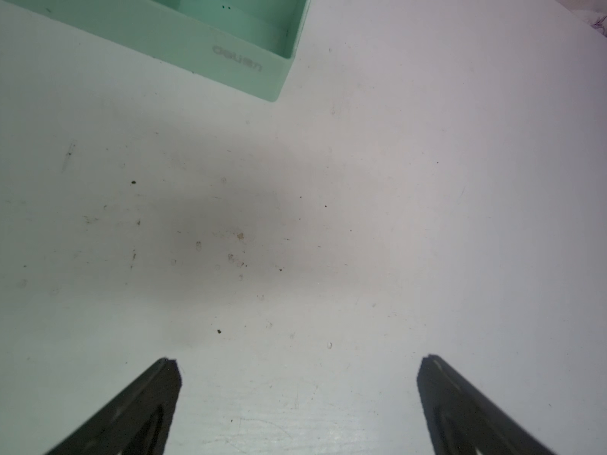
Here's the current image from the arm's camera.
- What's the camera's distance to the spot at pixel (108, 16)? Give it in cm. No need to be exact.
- 14 cm.
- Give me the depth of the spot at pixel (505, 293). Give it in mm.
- Estimated at 252 mm.
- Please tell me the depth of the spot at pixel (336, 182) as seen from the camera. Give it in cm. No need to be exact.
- Roughly 20 cm.
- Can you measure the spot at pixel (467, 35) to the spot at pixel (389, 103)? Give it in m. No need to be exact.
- I'd say 0.15 m.
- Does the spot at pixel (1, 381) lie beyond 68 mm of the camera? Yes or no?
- Yes.
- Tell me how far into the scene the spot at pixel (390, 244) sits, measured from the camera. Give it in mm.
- It's roughly 214 mm from the lens.
